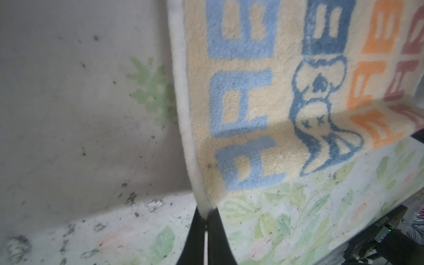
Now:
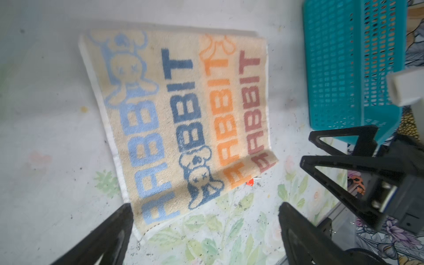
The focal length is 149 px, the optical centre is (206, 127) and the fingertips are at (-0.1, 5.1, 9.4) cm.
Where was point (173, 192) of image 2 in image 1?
[272, 138]
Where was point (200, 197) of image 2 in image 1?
[325, 155]
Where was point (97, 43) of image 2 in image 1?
out of view
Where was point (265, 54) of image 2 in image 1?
out of view
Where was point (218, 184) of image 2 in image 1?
[354, 138]
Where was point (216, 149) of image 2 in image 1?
[353, 71]
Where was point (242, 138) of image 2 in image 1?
[392, 63]
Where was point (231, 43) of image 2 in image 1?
out of view
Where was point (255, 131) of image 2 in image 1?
[410, 57]
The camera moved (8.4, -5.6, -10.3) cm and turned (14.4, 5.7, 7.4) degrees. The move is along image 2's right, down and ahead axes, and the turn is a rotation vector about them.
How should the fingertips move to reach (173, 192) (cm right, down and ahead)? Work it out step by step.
In image 1: (272, 138)
Lens distortion: small
Corrected for the turn = (272, 138) rotated by (-14.4, -5.7, -7.4) degrees = (261, 168)
Disparity in x = 261 - 173 = 88 px
Pixels from centre = 261 - 206 = 55 px
Depth = (focal length × move right - pixels from centre × move ahead) / disparity = (149 × 8.4 - 55 × (-10.3)) / 88 = (1251.6 - (-566.5)) / 88 = 1818.1 / 88 = 20.7 cm
Right of the camera ≈ -4.6 cm
Down from the camera ≈ 8.5 cm
Offset = (right, down, depth) - fingertips = (-4.6, 8.5, 20.7) - (-0.1, 5.1, 9.4) = (-4.5, 3.4, 11.3) cm
Would closing now pinch that exact spot? no
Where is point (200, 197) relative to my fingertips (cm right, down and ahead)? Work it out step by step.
In image 1: (325, 155)
Lens distortion: small
Corrected for the turn = (325, 155) rotated by (-14.4, -5.7, -7.4) degrees = (314, 178)
Disparity in x = 314 - 200 = 114 px
Pixels from centre = 314 - 206 = 108 px
Depth = (focal length × move right - pixels from centre × move ahead) / disparity = (149 × 8.4 - 108 × (-10.3)) / 114 = (1251.6 - (-1112.4)) / 114 = 2364 / 114 = 20.7 cm
Right of the camera ≈ -0.8 cm
Down from the camera ≈ 9.0 cm
Offset = (right, down, depth) - fingertips = (-0.8, 9.0, 20.7) - (-0.1, 5.1, 9.4) = (-0.7, 3.9, 11.3) cm
Would closing now pinch that exact spot? no
